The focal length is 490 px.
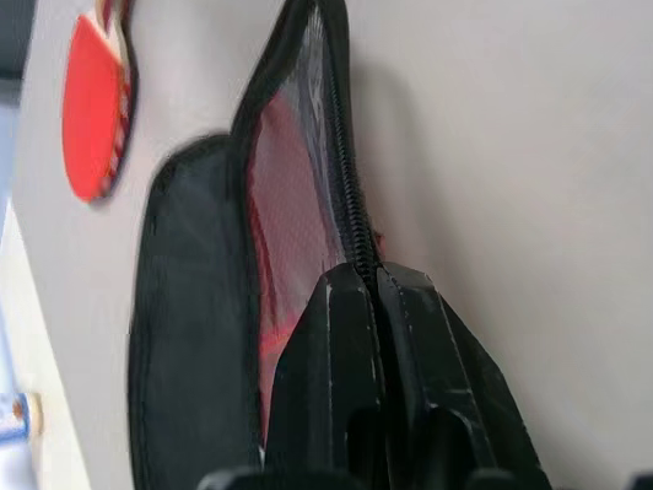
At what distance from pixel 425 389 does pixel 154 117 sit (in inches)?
13.19

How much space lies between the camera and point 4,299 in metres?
0.791

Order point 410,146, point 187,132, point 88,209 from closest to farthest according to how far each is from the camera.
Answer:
point 410,146 → point 187,132 → point 88,209

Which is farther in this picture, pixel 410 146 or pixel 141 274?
pixel 141 274

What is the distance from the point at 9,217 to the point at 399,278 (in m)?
0.858

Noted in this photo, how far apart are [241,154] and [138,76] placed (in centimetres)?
19.7

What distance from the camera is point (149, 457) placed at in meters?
0.308

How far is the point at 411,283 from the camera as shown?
0.080m

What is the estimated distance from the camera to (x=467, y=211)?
0.506 ft

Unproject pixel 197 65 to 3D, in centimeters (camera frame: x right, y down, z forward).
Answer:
(-7.9, -11.0, 29.4)

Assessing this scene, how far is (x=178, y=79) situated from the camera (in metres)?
0.314

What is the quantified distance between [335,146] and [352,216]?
20 millimetres

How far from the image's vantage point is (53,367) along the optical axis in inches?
22.06

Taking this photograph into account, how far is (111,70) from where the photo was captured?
0.390m

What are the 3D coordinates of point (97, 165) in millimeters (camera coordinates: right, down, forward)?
(-196, -69, 416)

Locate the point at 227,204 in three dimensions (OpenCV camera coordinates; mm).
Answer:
(-48, -20, 240)

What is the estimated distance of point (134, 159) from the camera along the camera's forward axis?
375mm

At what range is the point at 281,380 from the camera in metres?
0.067

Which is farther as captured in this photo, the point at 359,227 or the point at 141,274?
the point at 141,274

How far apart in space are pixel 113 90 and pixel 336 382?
392 millimetres

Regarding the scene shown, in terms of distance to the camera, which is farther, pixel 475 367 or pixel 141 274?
pixel 141 274

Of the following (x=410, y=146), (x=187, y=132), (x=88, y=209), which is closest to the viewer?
(x=410, y=146)

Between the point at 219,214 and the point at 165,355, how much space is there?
0.110 m
